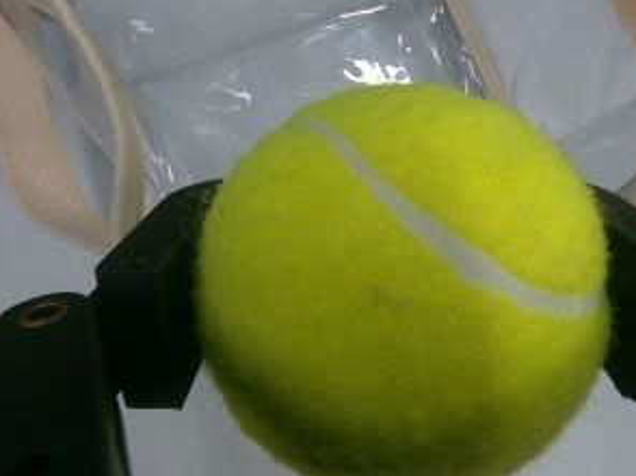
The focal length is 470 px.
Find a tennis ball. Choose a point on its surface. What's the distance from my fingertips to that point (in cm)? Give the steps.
Where the fingertips would meet: pixel (389, 247), depth: about 11.2 cm
Tennis ball: pixel (405, 316), depth: about 6.1 cm
Forward = object depth - fingertip depth = 6.1 - 11.2 = -5.1 cm
Right of the fingertips: about -0.2 cm
Down from the fingertips: about 0.6 cm
Distance = sqrt(forward^2 + right^2 + down^2) = sqrt((-5.1)^2 + (-0.2)^2 + 0.6^2) = 5.1 cm
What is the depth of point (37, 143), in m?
0.169
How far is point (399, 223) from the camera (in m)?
0.064
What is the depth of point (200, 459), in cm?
28.9
